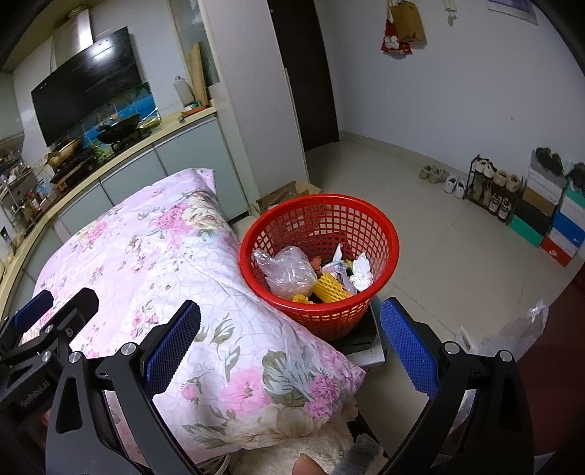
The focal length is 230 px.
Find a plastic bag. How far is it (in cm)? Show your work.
Pixel: (289, 273)
Edges: (266, 280), (307, 259)
Size in pixels = √((307 - 266)² + (280 - 259)²) = 46 px
Physical size ≈ 6.2 cm
Depth = focal length · physical size / size in pixels = 230 · 6.2 / 46 = 31.0 cm
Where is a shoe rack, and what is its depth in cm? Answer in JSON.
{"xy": [474, 177], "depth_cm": 109.2}
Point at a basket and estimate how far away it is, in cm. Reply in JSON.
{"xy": [313, 223], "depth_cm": 38.0}
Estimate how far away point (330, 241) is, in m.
0.395
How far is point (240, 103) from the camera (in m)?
0.857
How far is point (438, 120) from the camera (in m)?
1.267
